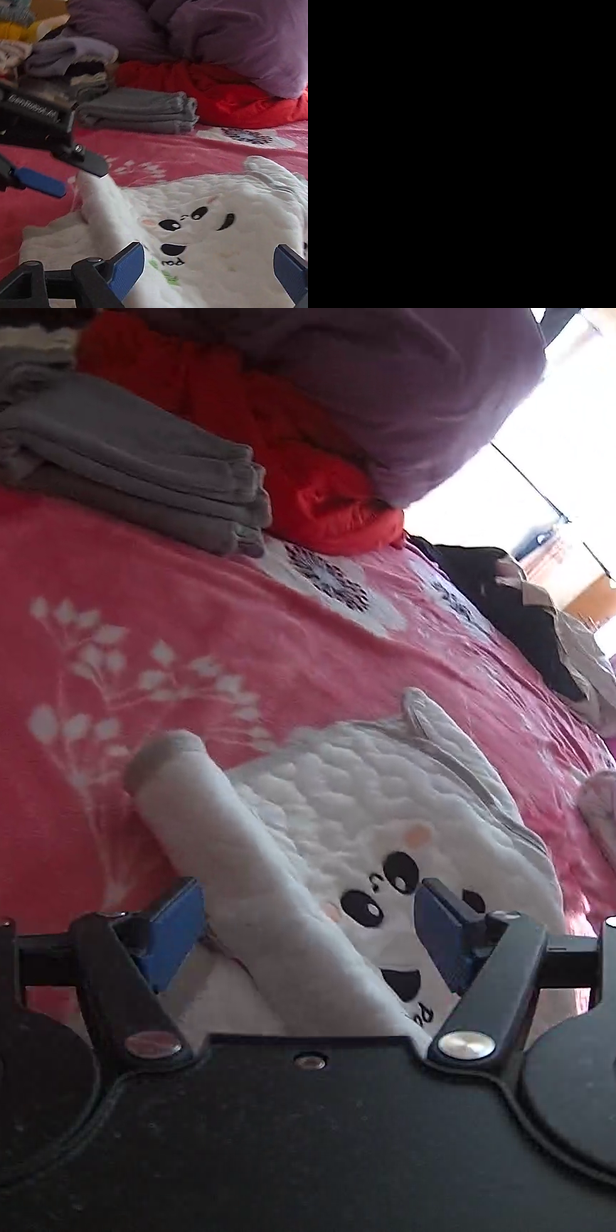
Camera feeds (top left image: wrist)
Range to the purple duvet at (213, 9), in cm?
roughly 63.3 centimeters
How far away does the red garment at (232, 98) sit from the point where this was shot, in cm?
roughly 68.8 centimeters
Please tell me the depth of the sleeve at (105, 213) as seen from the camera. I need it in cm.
roughly 27.2 centimeters
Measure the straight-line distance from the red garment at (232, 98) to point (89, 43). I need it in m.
roughly 0.373 meters
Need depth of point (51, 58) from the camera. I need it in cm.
roughly 59.6 centimeters
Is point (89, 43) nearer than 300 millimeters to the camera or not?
no
